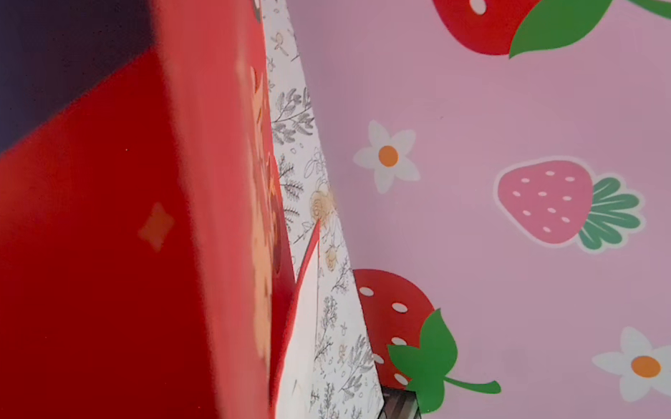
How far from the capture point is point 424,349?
1.520 feet

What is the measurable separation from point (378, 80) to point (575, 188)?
0.541 feet

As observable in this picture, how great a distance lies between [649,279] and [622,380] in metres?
0.081

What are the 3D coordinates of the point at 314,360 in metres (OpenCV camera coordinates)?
(-0.018, 0.099, 0.340)

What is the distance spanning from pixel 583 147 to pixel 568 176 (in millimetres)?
21

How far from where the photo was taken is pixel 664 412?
387mm

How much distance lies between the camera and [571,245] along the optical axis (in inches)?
14.94

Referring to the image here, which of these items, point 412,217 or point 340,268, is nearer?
point 340,268

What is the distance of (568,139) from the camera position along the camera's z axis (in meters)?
0.357

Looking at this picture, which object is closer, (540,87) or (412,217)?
(540,87)

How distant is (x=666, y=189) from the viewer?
0.342 metres

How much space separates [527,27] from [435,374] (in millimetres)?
292

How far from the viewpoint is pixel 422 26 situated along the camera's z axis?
375 mm

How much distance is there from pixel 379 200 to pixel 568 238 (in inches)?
5.81

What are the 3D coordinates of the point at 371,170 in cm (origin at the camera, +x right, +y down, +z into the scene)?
(2.8, -3.2, 43.0)

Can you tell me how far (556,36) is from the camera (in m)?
0.339

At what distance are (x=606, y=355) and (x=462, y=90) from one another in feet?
0.716

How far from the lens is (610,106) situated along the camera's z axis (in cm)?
34.0

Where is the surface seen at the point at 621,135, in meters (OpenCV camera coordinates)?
(0.187, -0.046, 0.343)

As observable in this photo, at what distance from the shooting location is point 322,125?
43.7cm
